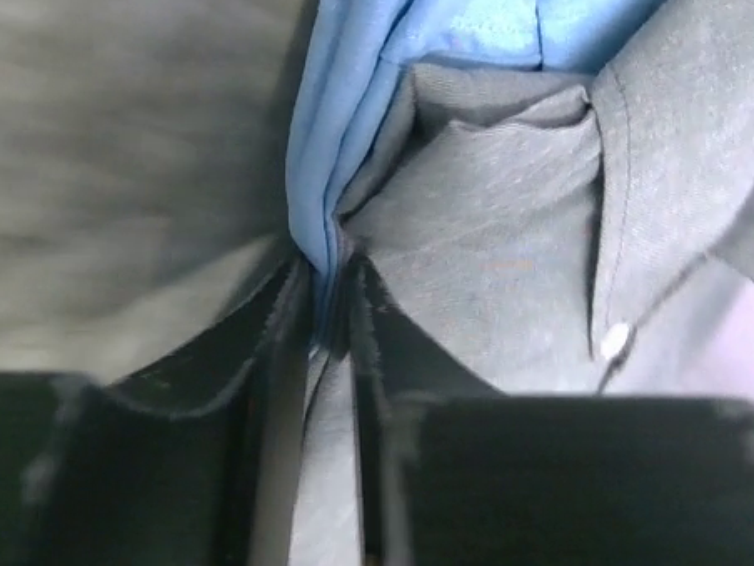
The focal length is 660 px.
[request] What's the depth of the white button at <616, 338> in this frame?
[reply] 7.7 inches
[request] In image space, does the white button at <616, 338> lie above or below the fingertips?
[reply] below
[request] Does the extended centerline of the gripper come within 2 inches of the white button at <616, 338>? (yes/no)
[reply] no
